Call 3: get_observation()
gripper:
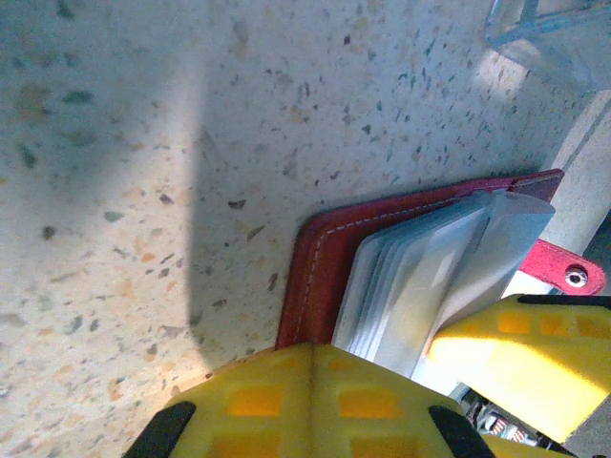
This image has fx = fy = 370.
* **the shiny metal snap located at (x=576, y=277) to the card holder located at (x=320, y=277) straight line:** 17.6 centimeters
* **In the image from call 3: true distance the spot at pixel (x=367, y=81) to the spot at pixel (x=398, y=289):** 4.7 centimeters
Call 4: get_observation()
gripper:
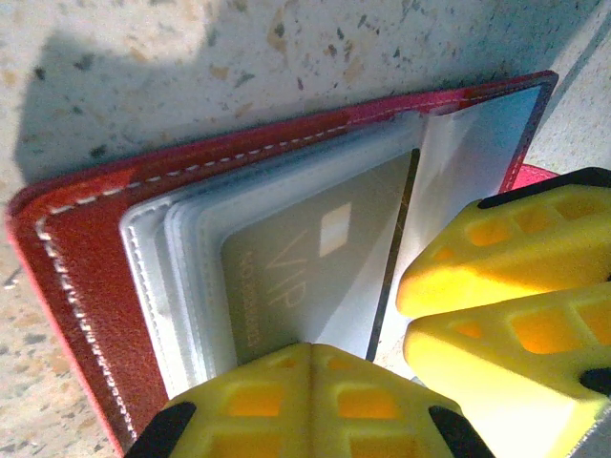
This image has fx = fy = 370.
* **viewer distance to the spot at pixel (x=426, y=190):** 10.6 centimeters
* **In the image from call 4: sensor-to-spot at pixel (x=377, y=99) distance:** 8.4 centimeters
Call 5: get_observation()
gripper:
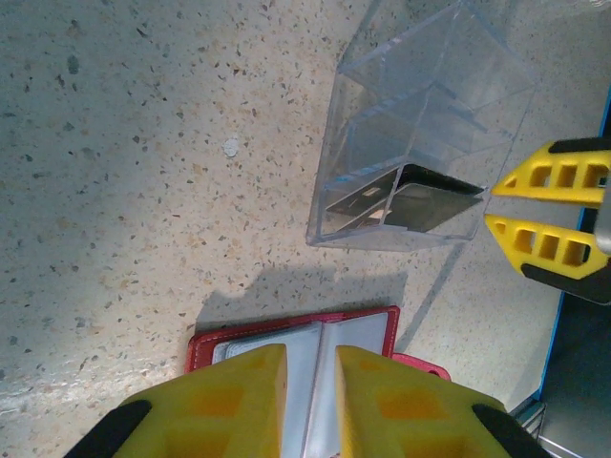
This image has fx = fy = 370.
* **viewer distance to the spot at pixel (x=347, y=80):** 20.3 centimeters
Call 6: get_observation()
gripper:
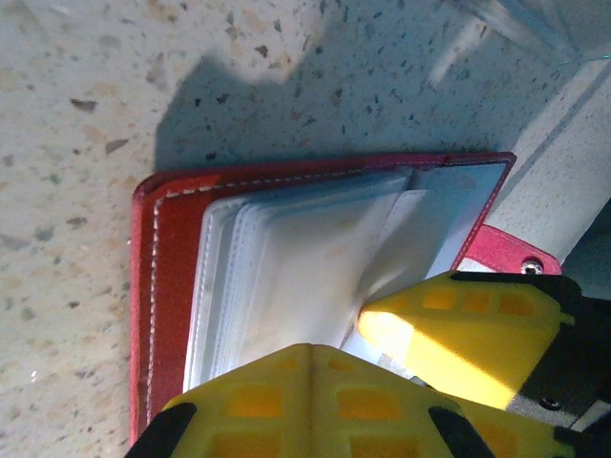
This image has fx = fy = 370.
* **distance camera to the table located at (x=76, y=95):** 5.2 centimeters
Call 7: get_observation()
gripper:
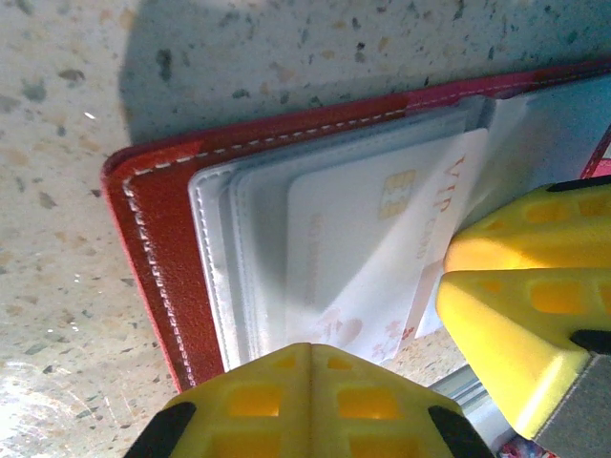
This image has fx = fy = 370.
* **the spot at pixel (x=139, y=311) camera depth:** 7.8 centimeters
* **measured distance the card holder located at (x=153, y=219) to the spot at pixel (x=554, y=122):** 10.9 centimeters
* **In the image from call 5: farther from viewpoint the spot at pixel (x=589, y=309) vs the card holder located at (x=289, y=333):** The spot at pixel (x=589, y=309)
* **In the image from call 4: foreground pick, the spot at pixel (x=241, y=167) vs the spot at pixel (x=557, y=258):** The spot at pixel (x=241, y=167)
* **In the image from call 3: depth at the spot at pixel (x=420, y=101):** 8.2 centimeters
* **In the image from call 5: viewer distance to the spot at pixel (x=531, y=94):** 37.4 centimeters
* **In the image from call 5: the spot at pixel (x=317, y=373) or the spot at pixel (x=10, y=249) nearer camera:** The spot at pixel (x=10, y=249)
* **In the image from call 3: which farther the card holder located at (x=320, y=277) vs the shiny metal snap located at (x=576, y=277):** The shiny metal snap
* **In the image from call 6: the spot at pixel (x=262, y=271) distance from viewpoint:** 8.7 centimeters
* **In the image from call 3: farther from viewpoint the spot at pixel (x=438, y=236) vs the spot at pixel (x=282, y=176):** The spot at pixel (x=438, y=236)
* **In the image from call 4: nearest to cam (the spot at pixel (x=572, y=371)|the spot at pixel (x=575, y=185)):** The spot at pixel (x=572, y=371)
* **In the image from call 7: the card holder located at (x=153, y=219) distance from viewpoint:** 6.4 centimeters
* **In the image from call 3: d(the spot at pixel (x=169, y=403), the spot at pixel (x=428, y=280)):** 6.9 centimeters
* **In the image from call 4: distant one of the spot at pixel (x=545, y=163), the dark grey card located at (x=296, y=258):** The spot at pixel (x=545, y=163)
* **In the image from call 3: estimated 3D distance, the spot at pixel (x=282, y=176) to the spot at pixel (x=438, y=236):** 4.7 centimeters
